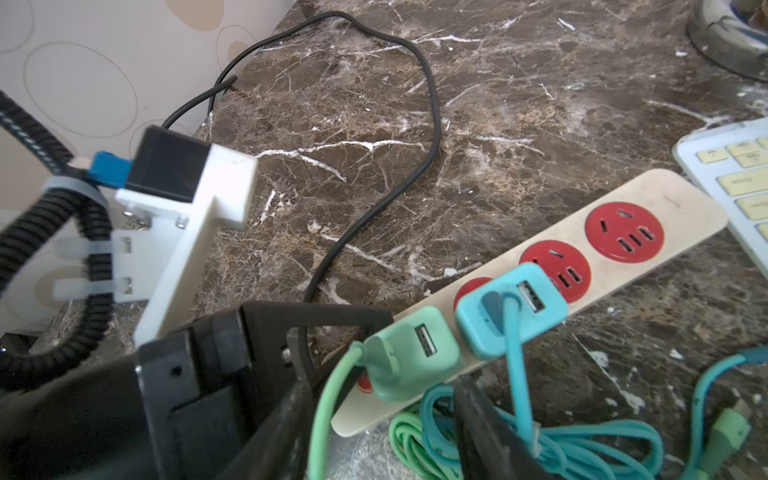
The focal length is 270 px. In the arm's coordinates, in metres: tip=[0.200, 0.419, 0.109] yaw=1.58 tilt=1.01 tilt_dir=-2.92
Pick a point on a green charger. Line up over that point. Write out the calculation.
Green charger: at (412, 353)
Where the gripper would land: (412, 394)
Offset right in the image ≈ 0.002 m
Offset up in the image ≈ 0.017 m
Image right, in the arm's axes = (cos(yaw), sin(yaw)) = (cos(1.58), sin(1.58)) = (-0.009, 1.000)
Image up, in the arm's axes = (-sin(yaw), cos(yaw)) = (-1.000, -0.009)
Move = offset right × image right + offset up × image up = 0.002 × (-0.009, 1.000) + 0.017 × (-1.000, -0.009) = (-0.017, 0.002) m
Goal = tip + move = (0.200, 0.419) + (-0.017, 0.002) = (0.183, 0.421) m
Distance to move = √((-0.017)² + 0.002²) = 0.017 m
Lined up to begin with (within 0.02 m)? 0.017 < 0.02, so yes
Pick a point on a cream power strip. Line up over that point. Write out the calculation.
Cream power strip: at (648, 199)
Where the gripper would land: (412, 394)
Offset right in the image ≈ 0.139 m
Offset up in the image ≈ 0.094 m
Image right, in the arm's axes = (cos(yaw), sin(yaw)) = (cos(1.58), sin(1.58)) = (-0.009, 1.000)
Image up, in the arm's axes = (-sin(yaw), cos(yaw)) = (-1.000, -0.009)
Move = offset right × image right + offset up × image up = 0.139 × (-0.009, 1.000) + 0.094 × (-1.000, -0.009) = (-0.095, 0.138) m
Goal = tip + move = (0.200, 0.419) + (-0.095, 0.138) = (0.105, 0.557) m
Distance to move = √((-0.095)² + 0.138²) = 0.168 m
Lined up to begin with (within 0.02 m)? 0.168 ≥ 0.02, so no
